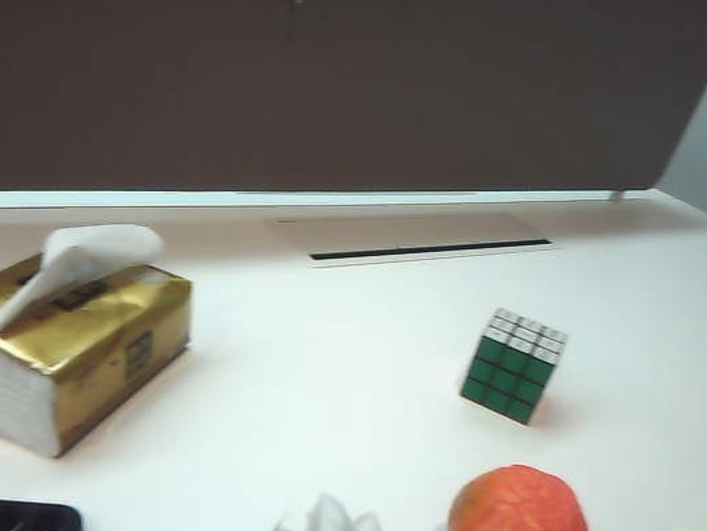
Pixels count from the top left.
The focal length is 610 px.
the cube @ (519, 351) actual length: 3.0 inches
distance camera to the cube @ (519, 351): 17.4 inches
the gold tissue box @ (37, 383) depth estimate: 12.5 inches
Euclidean the gold tissue box @ (37, 383)–the cube @ (519, 351): 12.1 inches
